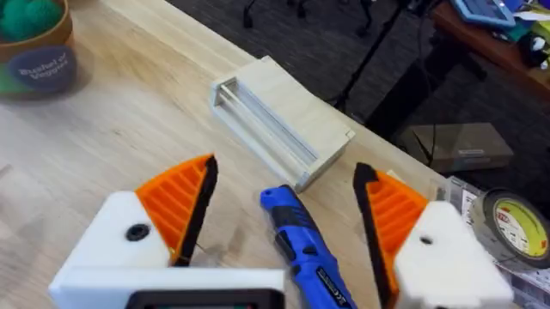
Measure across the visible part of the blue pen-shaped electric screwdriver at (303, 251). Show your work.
True size ~ 4.7 cm
Edges: (286, 260), (324, 243)
Apparent size = sqrt((324 - 286)**2 + (260 - 243)**2) = 42 px
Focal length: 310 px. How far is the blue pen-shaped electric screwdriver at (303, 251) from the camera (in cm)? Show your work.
Distance from the camera = focal length * true size / apparent size = 310 * 4.7 / 42 = 34.7 cm
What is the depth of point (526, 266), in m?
0.403
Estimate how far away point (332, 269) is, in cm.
34.3
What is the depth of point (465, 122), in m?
2.112
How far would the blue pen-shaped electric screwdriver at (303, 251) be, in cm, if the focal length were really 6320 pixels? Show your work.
Distance from the camera = focal length * true size / apparent size = 6320 * 4.7 / 42 = 707.2 cm
